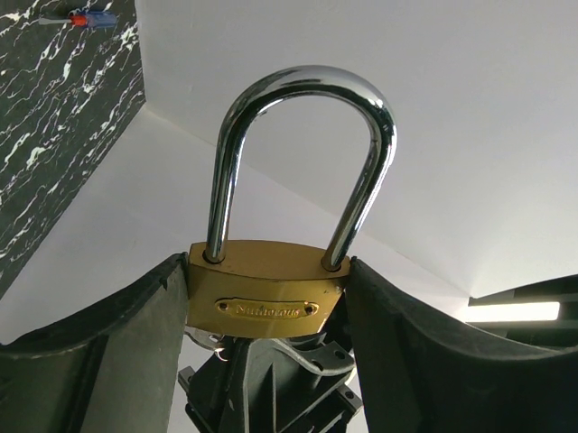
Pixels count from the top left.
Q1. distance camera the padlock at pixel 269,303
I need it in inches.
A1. approx. 5.3 inches

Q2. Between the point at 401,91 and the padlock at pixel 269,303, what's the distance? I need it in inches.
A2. approx. 20.9 inches

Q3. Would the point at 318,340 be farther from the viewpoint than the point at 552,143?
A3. no

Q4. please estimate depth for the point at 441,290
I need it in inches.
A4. approx. 39.9 inches

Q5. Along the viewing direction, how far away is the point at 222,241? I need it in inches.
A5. approx. 5.1 inches

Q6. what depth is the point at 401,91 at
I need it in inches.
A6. approx. 23.2 inches

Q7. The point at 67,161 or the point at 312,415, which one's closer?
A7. the point at 312,415

